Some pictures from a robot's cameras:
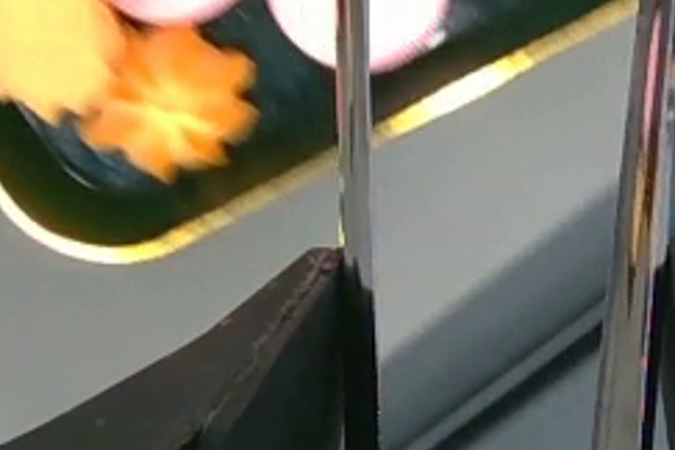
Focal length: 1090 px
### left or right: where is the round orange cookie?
left

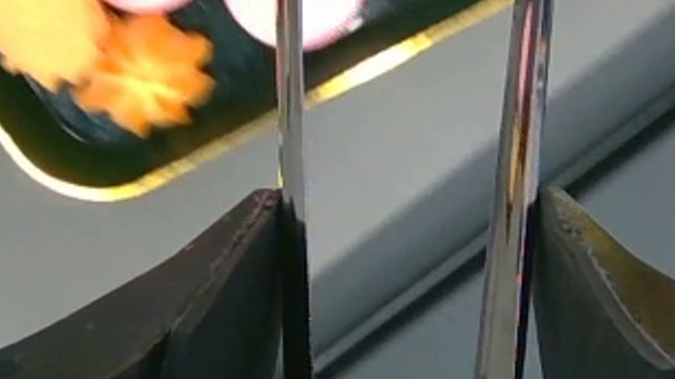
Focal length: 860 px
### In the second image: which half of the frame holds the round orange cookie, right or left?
left

